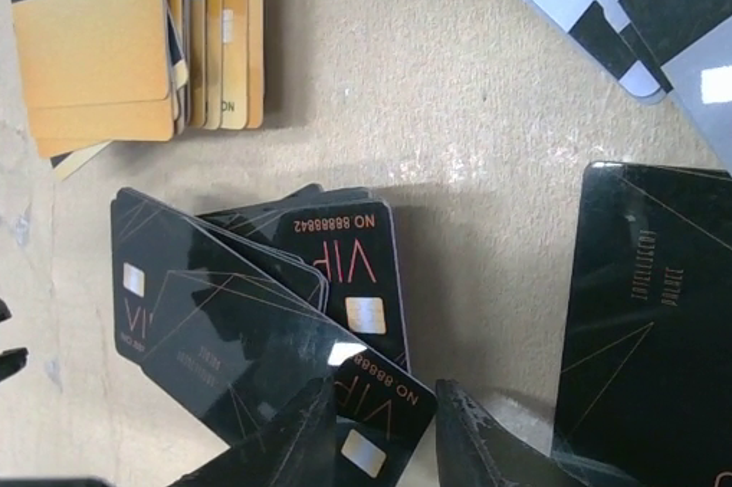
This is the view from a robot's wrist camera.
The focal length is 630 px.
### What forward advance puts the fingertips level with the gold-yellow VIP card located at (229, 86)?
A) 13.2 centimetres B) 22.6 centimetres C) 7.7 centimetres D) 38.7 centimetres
C) 7.7 centimetres

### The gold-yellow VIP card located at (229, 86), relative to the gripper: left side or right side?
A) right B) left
B) left

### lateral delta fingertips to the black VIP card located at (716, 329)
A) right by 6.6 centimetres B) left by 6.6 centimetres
A) right by 6.6 centimetres

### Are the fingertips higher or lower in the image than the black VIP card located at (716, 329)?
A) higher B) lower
B) lower

